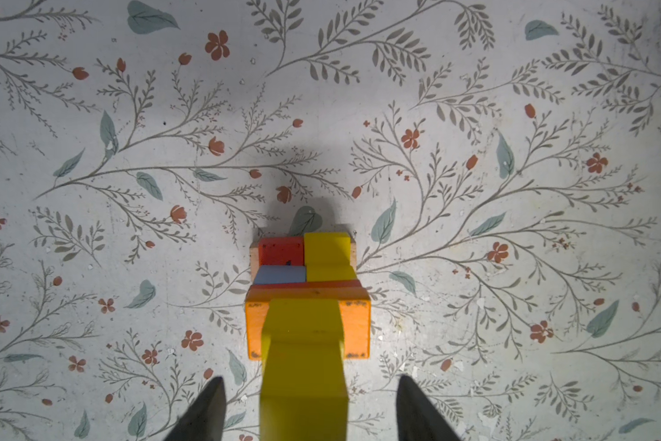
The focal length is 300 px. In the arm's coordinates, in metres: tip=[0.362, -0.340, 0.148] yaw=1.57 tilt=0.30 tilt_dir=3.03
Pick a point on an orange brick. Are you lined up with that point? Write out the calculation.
Orange brick: at (352, 296)
Going straight down, the gripper lands at: (307, 396)
Error right in the picture: about 0.023 m
Error up in the picture: about 0.011 m
Picture right, in the arm's axes = (cos(yaw), sin(yaw)) = (cos(1.57), sin(1.57)) = (0.001, 1.000)
Picture up, in the arm's axes = (-sin(yaw), cos(yaw)) = (-1.000, 0.001)
Move = error right * picture right + error up * picture up = 0.023 * (0.001, 1.000) + 0.011 * (-1.000, 0.001) = (-0.011, 0.023) m
Goal = tip + move = (0.362, -0.340) + (-0.011, 0.023) = (0.351, -0.317) m
Length of the move = sqrt((-0.011)^2 + 0.023^2) = 0.025 m
Lined up (within 0.02 m)? 0.025 >= 0.02, so no
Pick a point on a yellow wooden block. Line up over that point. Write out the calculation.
Yellow wooden block: at (325, 248)
Going straight down, the gripper lands at: (307, 396)
Error right in the picture: about 0.015 m
Error up in the picture: about 0.019 m
Picture right, in the arm's axes = (cos(yaw), sin(yaw)) = (cos(1.57), sin(1.57)) = (0.001, 1.000)
Picture up, in the arm's axes = (-sin(yaw), cos(yaw)) = (-1.000, 0.001)
Move = error right * picture right + error up * picture up = 0.015 * (0.001, 1.000) + 0.019 * (-1.000, 0.001) = (-0.019, 0.015) m
Goal = tip + move = (0.362, -0.340) + (-0.019, 0.015) = (0.343, -0.325) m
Length of the move = sqrt((-0.019)^2 + 0.015^2) = 0.024 m
Lined up before the move (within 0.02 m)? 0.024 >= 0.02, so no
